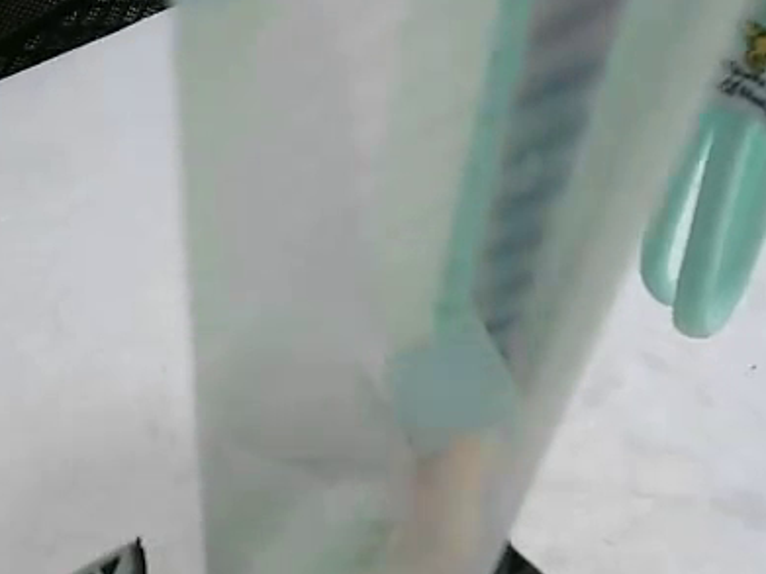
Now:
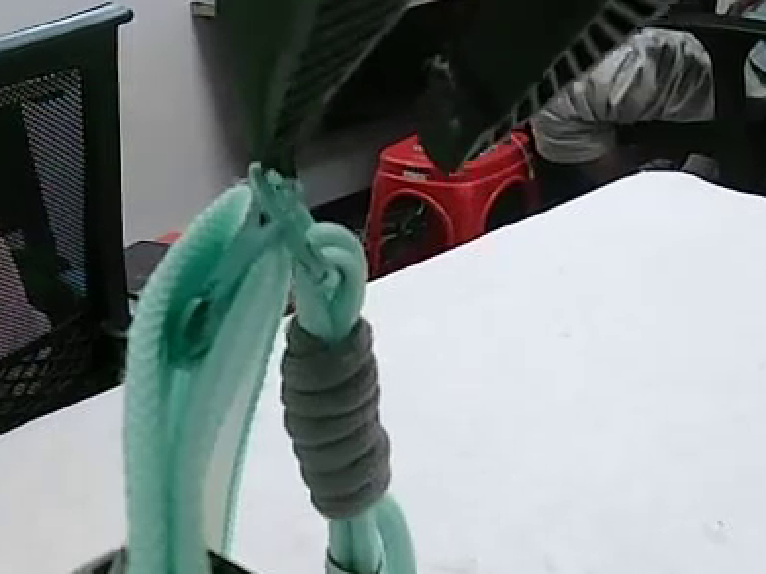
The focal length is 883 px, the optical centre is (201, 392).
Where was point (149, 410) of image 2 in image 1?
moved
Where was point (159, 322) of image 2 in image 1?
moved
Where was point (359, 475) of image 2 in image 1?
moved
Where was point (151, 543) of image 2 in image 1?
moved
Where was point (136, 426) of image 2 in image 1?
moved
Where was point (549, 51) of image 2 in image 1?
out of view
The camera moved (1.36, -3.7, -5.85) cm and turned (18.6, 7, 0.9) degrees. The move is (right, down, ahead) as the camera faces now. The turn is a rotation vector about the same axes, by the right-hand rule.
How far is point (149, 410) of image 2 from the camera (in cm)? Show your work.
In image 1: it moved, so can't triangulate
Estimated depth ≈ 12.6 cm
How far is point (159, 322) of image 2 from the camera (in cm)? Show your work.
In image 1: it moved, so can't triangulate
Estimated depth ≈ 13.3 cm
